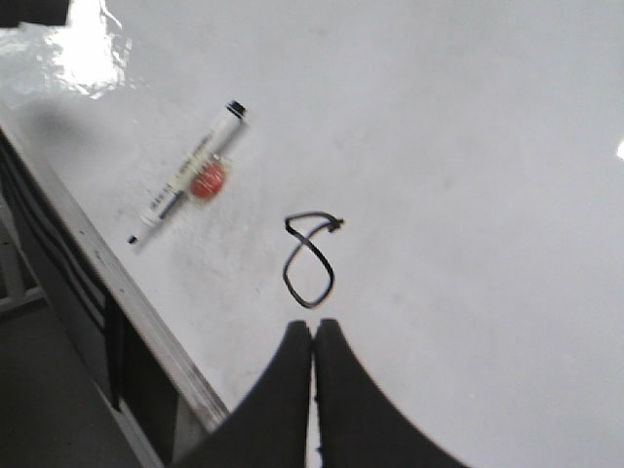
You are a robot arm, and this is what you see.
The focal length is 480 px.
Prompt: camera to the spot at pixel column 110, row 325 distance pls
Response: I'd estimate 0.587 metres.

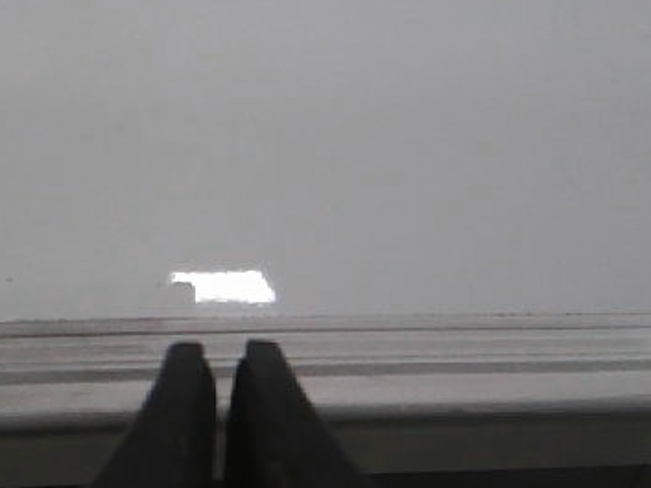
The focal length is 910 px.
Prompt: camera to the spot at pixel column 286, row 313 distance pls
Response: I'd estimate 0.185 metres.

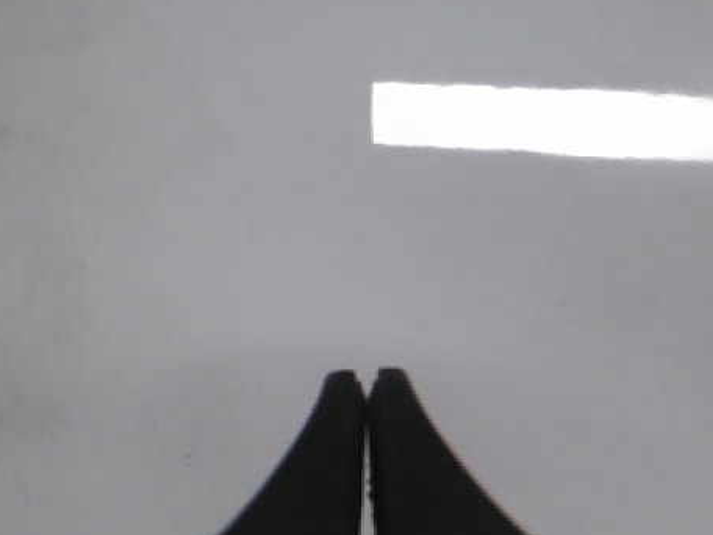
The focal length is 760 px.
Prompt: camera to the spot at pixel column 160, row 329 distance pls
Response: I'd estimate 0.209 metres.

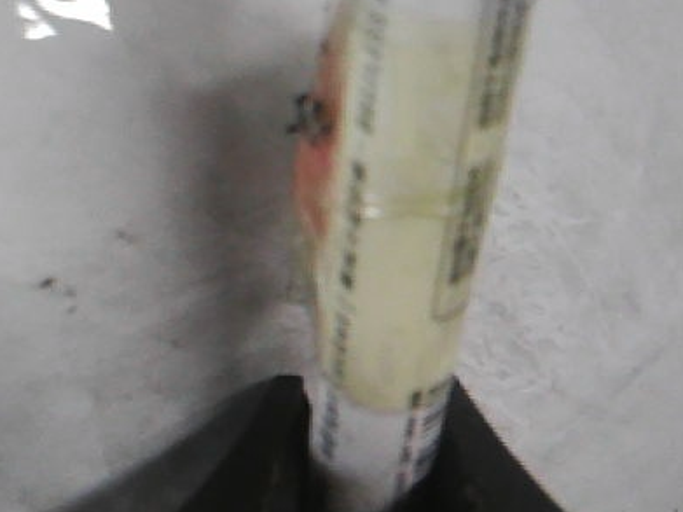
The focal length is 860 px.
Prompt: camera to the spot at pixel column 322, row 290 distance pls
Response: I'd estimate 0.092 metres.

